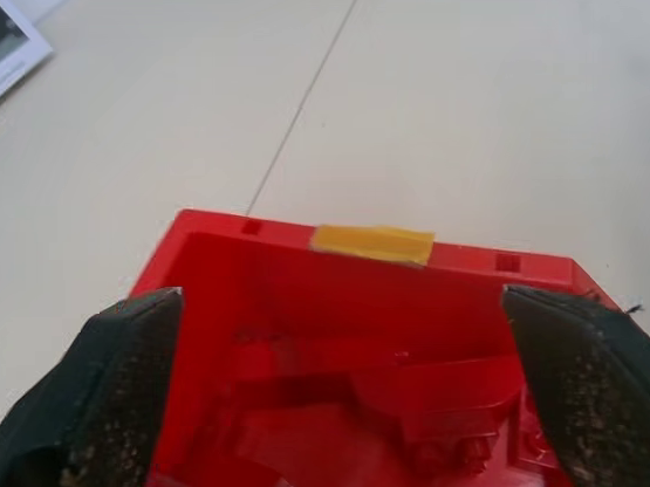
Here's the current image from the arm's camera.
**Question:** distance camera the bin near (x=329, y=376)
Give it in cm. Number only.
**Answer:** 18.3

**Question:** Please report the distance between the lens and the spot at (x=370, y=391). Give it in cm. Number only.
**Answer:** 17.5

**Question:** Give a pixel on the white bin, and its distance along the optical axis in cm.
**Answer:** No white bin visible

